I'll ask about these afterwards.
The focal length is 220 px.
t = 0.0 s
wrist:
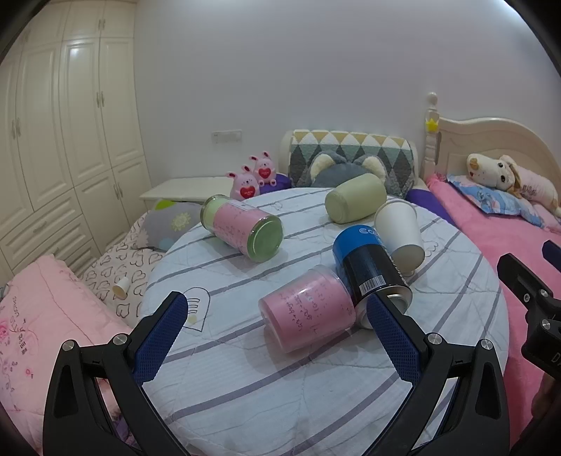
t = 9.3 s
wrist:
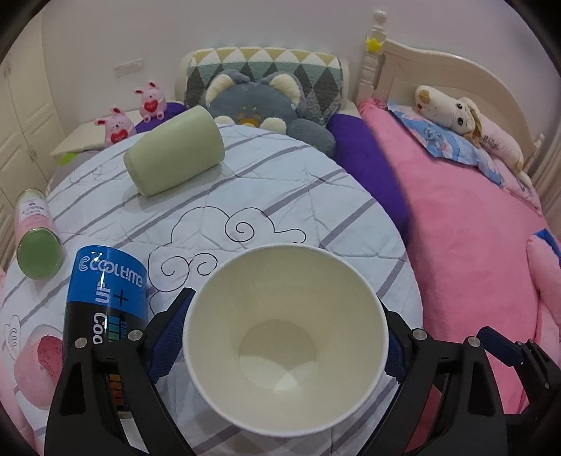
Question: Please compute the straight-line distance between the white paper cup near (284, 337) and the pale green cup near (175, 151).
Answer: 0.192 m

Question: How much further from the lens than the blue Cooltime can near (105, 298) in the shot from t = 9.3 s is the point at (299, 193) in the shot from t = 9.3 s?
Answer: 0.131 m

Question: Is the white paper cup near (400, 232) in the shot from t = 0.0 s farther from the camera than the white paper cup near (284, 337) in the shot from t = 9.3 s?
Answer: yes

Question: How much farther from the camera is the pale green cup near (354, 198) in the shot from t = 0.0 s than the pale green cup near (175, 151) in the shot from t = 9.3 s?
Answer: 0.154 m

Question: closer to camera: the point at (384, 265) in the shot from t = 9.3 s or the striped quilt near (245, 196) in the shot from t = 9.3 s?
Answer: the point at (384, 265) in the shot from t = 9.3 s

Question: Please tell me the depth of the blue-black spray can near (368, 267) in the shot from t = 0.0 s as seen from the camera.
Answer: 0.189 m

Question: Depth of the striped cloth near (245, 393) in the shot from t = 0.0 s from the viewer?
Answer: 0.140 m

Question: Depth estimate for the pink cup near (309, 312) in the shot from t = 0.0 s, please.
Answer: 0.159 m

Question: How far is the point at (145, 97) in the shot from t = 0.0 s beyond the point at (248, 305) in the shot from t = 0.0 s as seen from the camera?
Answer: 1.108 m

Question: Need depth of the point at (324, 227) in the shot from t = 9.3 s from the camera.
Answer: 0.201 m

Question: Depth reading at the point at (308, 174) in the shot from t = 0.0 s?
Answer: 0.998 m

